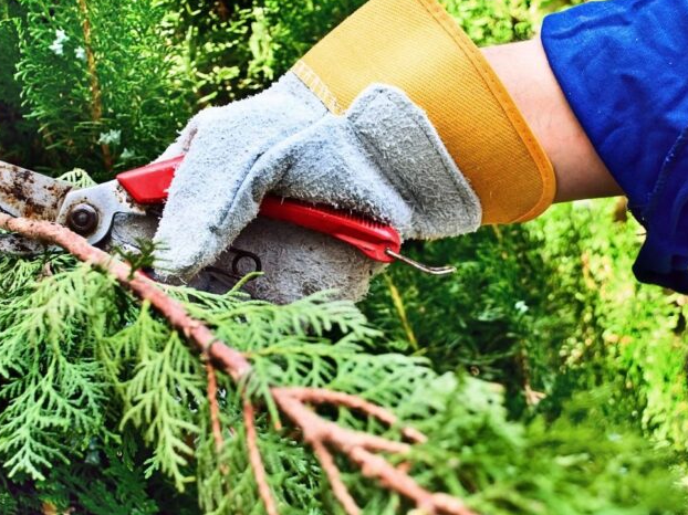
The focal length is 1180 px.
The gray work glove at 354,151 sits 45.9 cm from the camera.
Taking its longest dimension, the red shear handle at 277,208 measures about 11.3 cm.
